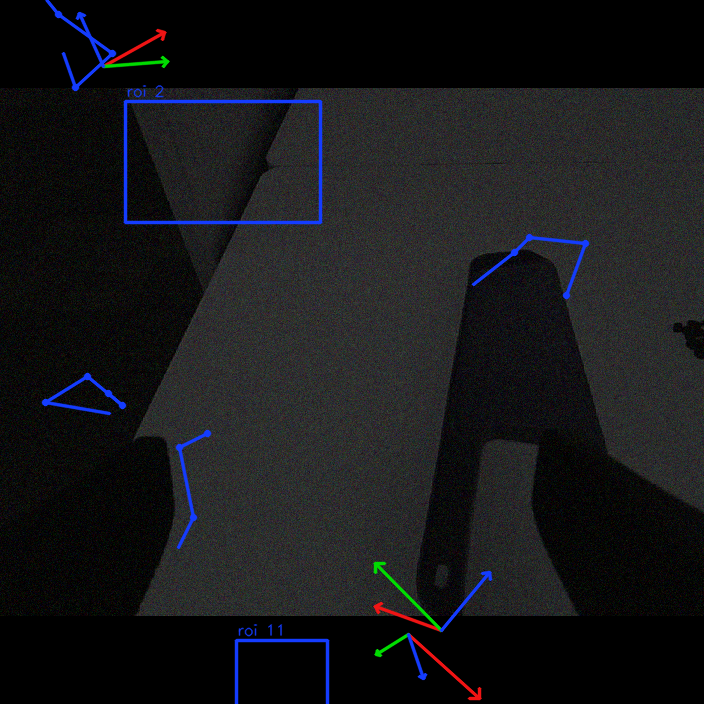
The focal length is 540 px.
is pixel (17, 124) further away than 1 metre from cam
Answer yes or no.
yes
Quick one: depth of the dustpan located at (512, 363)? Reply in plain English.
Its depth is about 0.465 metres.
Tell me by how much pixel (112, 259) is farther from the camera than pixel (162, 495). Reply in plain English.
My estimate is 1.700 metres.
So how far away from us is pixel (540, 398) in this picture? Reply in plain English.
That's 0.439 metres.
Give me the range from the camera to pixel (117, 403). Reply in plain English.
Somewhere near 1.407 metres.
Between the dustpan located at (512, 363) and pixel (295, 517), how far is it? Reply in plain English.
Looks like 0.219 metres.
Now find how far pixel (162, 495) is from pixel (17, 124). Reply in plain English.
Best guess: 2.998 metres.
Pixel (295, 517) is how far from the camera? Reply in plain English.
It's about 0.395 metres away.
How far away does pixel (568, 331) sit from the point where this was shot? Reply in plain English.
Approximately 0.483 metres.
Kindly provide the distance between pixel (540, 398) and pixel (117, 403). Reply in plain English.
Around 1.234 metres.
